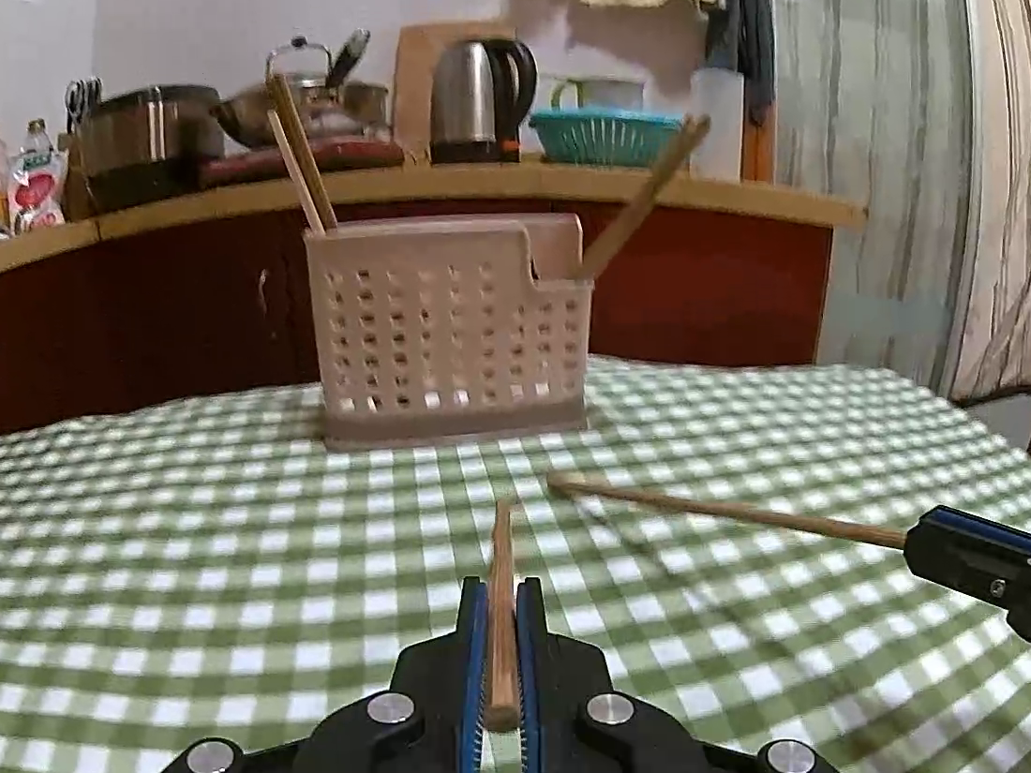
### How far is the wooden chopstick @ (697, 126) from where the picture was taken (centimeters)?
About 28.6 cm

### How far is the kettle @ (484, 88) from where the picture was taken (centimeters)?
About 77.4 cm

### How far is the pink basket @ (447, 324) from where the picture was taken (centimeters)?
About 35.3 cm

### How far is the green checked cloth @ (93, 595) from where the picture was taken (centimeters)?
About 23.6 cm

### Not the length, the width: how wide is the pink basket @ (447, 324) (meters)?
About 0.179 m

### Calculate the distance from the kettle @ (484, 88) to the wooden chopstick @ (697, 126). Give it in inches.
About 25.0 in

